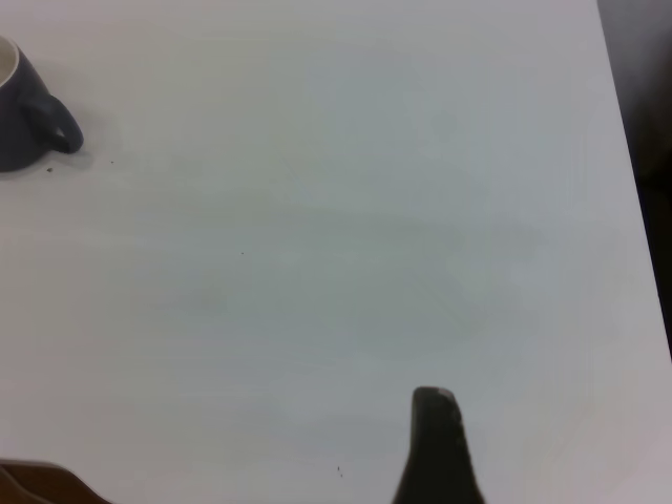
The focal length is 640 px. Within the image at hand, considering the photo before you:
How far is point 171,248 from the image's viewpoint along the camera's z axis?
20.74 inches

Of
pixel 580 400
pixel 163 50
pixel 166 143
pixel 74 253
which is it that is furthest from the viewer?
pixel 163 50

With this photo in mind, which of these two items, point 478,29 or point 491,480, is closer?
point 491,480

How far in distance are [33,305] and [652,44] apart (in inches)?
30.90

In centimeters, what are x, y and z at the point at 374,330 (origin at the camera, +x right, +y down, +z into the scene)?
(3.4, 5.7, 49.8)

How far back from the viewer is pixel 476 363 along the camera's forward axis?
0.49 metres

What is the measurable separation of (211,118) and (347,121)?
0.413 ft

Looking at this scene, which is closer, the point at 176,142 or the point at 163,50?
the point at 176,142

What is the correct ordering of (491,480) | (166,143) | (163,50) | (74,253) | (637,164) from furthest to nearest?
(637,164) > (163,50) > (166,143) > (74,253) > (491,480)

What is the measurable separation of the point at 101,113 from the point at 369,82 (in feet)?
0.83

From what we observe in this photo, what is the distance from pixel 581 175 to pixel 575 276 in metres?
0.10

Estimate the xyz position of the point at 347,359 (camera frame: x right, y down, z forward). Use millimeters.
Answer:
(13, 78, 486)

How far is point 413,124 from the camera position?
600 millimetres

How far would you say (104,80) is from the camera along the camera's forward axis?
61.2 cm

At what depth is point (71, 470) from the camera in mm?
440

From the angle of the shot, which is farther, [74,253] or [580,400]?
[74,253]

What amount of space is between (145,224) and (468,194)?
279mm

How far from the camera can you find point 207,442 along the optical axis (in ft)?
1.48

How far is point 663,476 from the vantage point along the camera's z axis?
0.45m

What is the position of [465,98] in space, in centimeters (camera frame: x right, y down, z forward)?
(13.0, -15.4, 61.8)

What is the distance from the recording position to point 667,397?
18.90 inches

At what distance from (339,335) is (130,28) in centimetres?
38.8

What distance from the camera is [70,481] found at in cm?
43.7
